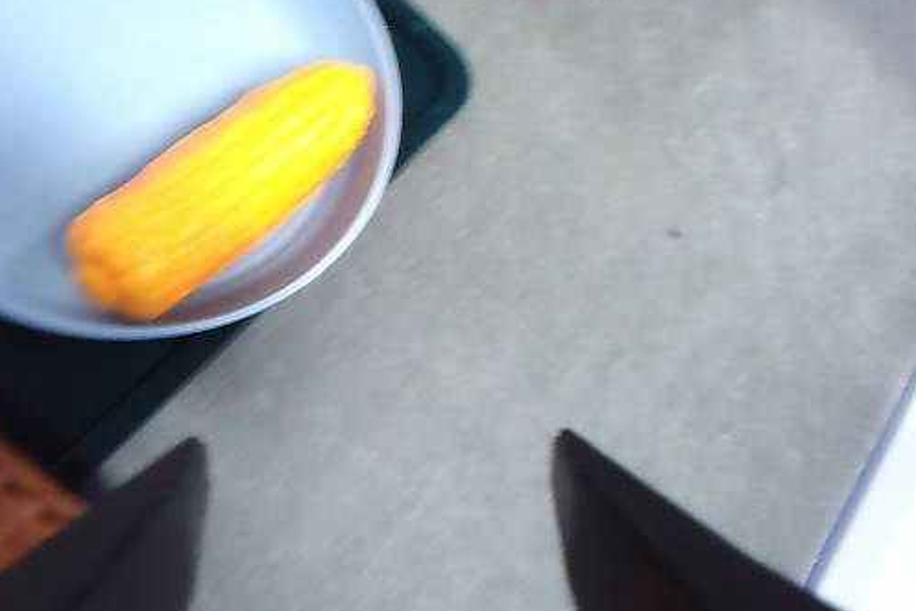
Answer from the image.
2 centimeters of clearance, enough for the corn?
A: Yes
B: No
Answer:
B
How long is it, the corn?
A: 24 centimeters
B: 42 centimeters
C: 14 centimeters
D: 74 centimeters
Answer:
C
